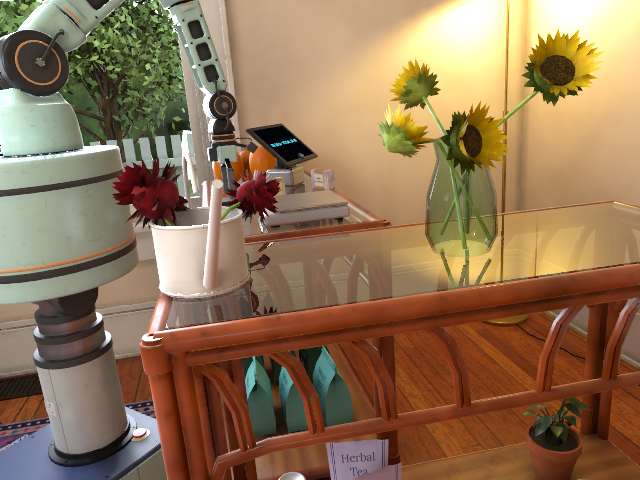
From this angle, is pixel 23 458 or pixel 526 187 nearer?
pixel 23 458

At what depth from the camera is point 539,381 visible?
77.9cm

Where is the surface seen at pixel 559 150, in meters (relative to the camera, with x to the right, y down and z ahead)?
(0.979, -0.366, 2.077)

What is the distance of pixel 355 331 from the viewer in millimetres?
694

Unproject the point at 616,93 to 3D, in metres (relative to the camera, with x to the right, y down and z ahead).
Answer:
(1.024, -0.506, 1.755)

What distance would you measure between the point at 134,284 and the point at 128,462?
107.5 centimetres

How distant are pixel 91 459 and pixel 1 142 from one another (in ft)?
2.315

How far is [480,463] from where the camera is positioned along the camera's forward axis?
4.095 feet

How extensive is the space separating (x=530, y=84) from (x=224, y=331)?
0.540 m

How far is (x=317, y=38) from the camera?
79.33 inches

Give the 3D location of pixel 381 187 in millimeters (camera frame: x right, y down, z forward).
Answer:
(269, -230, 2227)

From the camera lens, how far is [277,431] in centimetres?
142.7

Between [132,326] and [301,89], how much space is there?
120.2cm

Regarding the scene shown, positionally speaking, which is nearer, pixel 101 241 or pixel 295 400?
pixel 101 241

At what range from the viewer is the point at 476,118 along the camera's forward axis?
712 millimetres

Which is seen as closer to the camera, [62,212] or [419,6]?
[62,212]

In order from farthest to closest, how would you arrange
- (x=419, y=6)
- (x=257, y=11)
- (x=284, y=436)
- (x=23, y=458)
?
(x=419, y=6), (x=257, y=11), (x=23, y=458), (x=284, y=436)

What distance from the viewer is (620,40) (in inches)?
67.31

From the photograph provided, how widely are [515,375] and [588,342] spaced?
583mm

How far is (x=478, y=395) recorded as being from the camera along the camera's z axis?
1695 millimetres

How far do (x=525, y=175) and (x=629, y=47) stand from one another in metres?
0.736

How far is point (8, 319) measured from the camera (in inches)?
79.74

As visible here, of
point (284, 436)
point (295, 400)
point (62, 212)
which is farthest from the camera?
point (295, 400)
